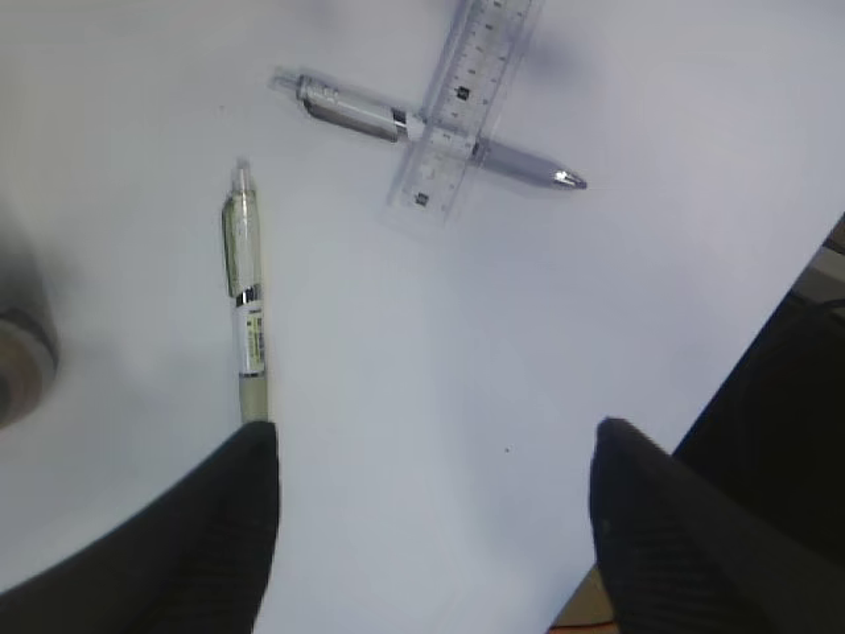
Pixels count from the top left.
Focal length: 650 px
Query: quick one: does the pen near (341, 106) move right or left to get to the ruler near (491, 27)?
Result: right
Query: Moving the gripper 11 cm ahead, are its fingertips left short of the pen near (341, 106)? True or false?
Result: True.
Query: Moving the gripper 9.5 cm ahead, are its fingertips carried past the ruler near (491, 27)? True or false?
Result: False.
